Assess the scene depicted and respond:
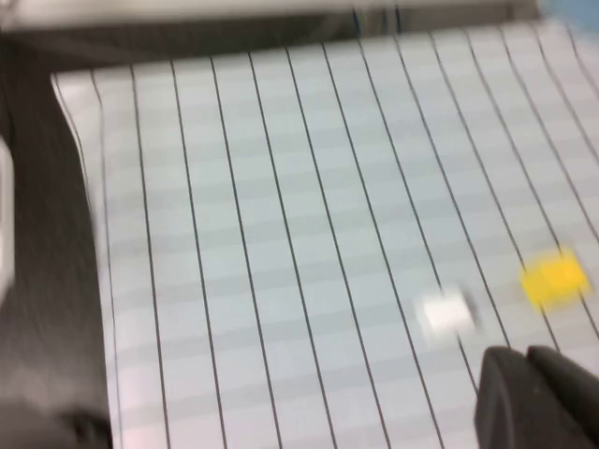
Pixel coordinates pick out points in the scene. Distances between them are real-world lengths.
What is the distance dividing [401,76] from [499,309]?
265 mm

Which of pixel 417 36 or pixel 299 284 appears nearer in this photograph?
pixel 299 284

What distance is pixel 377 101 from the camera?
0.586 meters

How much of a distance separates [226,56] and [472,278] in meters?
0.334

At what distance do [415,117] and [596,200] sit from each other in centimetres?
19.2

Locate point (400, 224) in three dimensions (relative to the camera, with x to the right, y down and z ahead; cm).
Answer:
(10.0, -0.6, 52.5)

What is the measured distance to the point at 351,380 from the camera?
457 mm

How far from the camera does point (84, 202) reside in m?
0.515

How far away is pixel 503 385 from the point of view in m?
0.097

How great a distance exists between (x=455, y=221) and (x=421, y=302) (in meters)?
0.092

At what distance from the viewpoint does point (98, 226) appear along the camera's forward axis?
503mm

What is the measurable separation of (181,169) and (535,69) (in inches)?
15.65

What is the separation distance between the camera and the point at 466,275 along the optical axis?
0.507 m

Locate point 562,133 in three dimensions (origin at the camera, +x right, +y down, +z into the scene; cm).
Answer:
(27.8, -10.0, 58.5)

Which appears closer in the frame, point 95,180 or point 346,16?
point 95,180

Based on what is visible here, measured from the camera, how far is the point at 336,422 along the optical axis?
441 millimetres

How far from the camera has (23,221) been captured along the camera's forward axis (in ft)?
1.651

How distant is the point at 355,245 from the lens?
1.676 feet

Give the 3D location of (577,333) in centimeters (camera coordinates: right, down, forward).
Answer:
(24.6, 8.9, 49.3)

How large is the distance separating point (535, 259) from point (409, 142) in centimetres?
16.2

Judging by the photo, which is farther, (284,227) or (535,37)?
(535,37)
